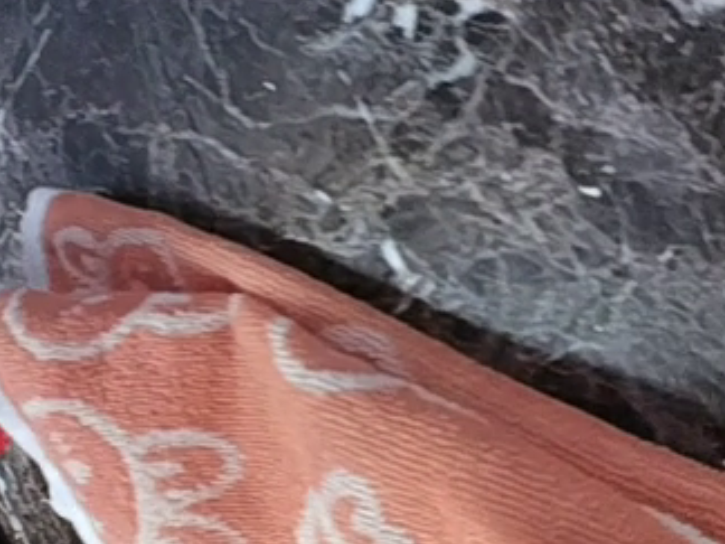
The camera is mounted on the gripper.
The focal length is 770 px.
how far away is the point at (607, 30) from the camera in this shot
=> 4.7 in from the camera.
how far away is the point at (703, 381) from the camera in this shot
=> 4.4 in from the camera.
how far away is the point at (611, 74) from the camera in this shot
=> 4.7 in from the camera.
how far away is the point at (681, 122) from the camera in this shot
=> 4.4 in from the camera.
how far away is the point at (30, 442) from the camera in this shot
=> 7.3 in from the camera.
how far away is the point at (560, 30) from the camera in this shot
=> 4.9 in from the camera.
